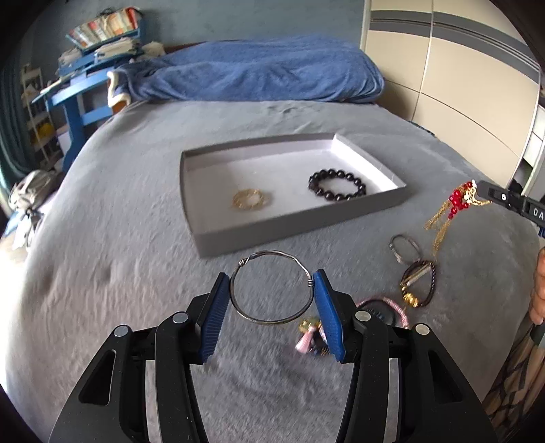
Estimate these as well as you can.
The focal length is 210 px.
range the blue blanket seen at <255, 75> to the grey tray seen at <300, 228> (cm): 87.2
the grey tray seen at <300, 228> z-depth (cm): 22.0
the blue blanket seen at <255, 75> z-depth (cm): 76.3
depth of the surface at <186, 350> (cm): 6.1
sensor-to-surface at <304, 345> distance (cm): 13.7
